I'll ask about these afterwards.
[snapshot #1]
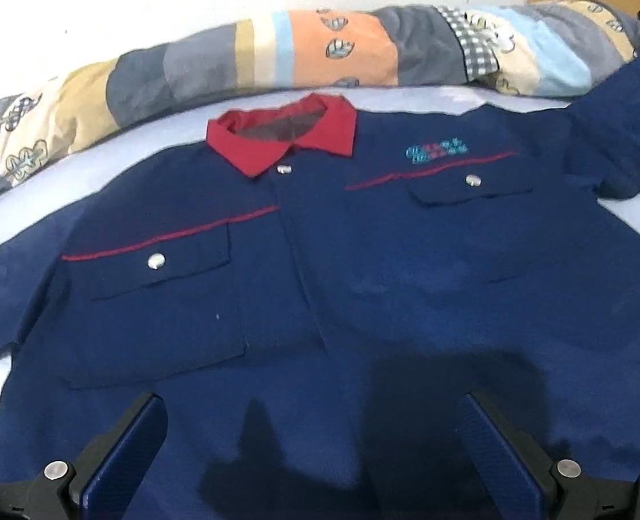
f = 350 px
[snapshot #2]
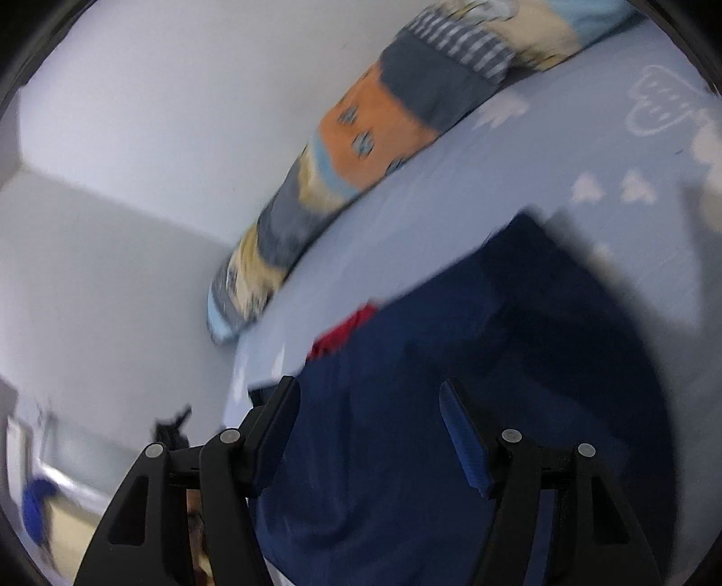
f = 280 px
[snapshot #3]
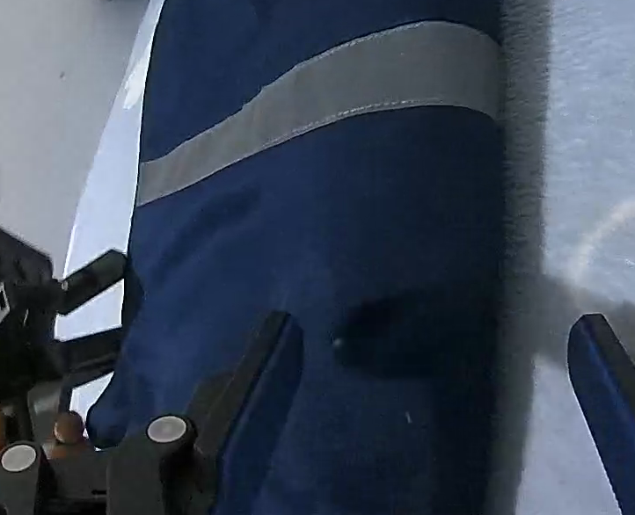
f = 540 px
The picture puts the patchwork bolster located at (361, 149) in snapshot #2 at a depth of thirty-seven centimetres.
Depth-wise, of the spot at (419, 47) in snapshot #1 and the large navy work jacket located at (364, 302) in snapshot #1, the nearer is the large navy work jacket located at (364, 302) in snapshot #1.
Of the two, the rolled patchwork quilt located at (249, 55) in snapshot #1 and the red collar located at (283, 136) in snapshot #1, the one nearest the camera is the red collar.
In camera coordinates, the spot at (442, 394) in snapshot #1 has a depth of fifteen centimetres.
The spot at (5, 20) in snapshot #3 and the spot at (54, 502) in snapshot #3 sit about ninety-five centimetres from each other.
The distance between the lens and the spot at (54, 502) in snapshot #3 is seven centimetres.
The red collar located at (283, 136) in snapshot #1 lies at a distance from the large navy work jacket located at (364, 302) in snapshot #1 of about twenty-four centimetres.
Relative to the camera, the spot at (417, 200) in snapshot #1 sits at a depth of twenty-six centimetres.
